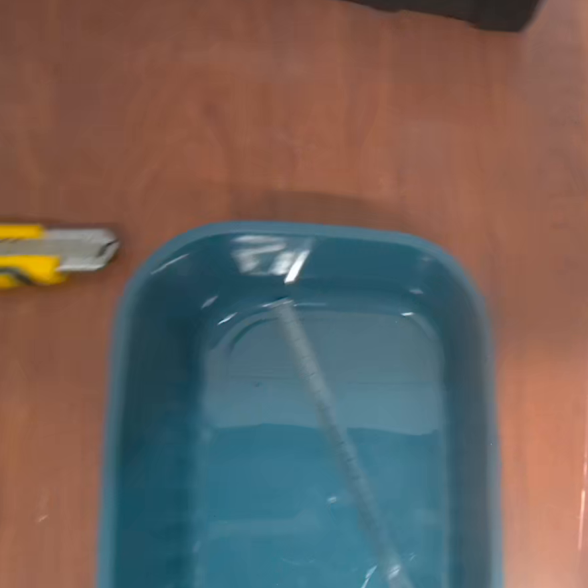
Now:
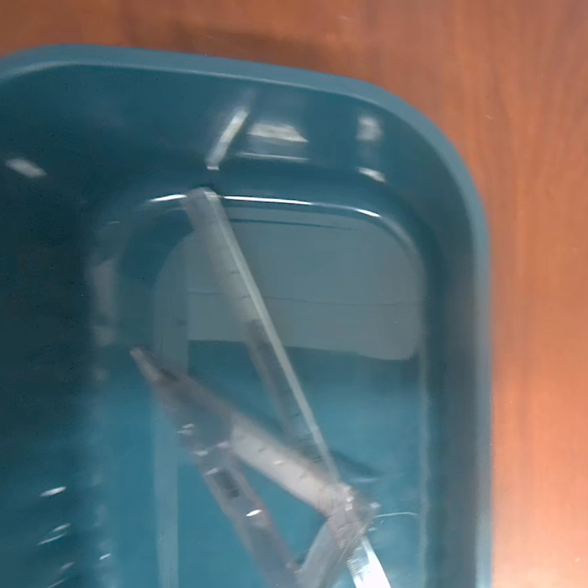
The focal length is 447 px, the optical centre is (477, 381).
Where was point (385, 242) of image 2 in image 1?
[412, 331]
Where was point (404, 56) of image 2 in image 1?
[423, 203]
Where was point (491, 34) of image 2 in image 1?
[484, 186]
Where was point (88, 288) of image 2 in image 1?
[200, 372]
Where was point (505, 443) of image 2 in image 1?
[506, 481]
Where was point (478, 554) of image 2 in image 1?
[492, 552]
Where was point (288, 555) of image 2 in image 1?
[339, 575]
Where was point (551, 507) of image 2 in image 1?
[545, 533]
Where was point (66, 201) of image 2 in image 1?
[197, 313]
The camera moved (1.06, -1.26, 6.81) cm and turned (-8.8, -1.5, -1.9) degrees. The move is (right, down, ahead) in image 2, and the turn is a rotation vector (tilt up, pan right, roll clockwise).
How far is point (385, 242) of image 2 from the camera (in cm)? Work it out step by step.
In image 1: (412, 331)
Lens distortion: small, but non-square pixels can throw off triangulation
Depth ≈ 20.8 cm
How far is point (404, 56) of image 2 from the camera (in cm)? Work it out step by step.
In image 1: (423, 203)
Lens distortion: small, but non-square pixels can throw off triangulation
Depth ≈ 21.2 cm
